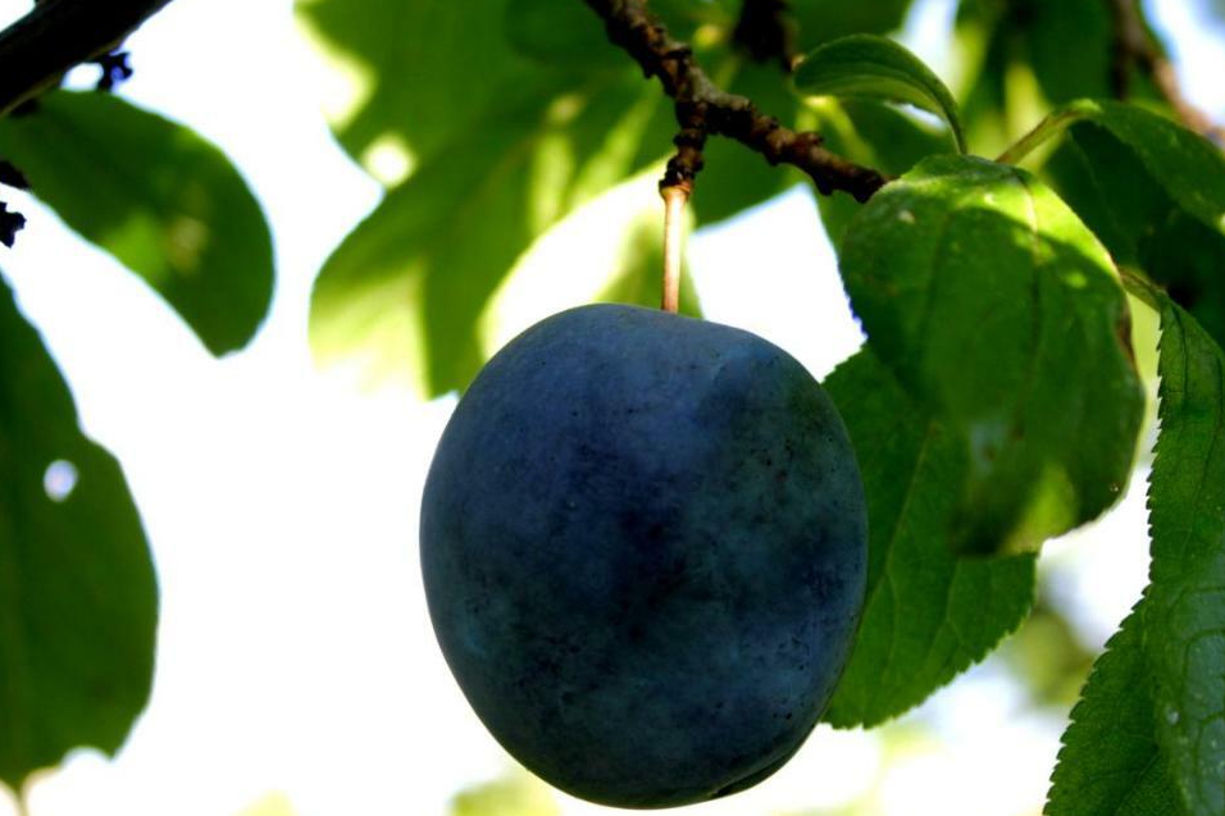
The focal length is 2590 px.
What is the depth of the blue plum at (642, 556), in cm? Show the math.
Edges: (635, 306), (635, 810)
Actual span ~ 4.5 cm
Apparent span = 810 - 306 = 504 px
Distance = focal length * actual span / apparent span = 2590 * 4.5 / 504 = 23.1 cm
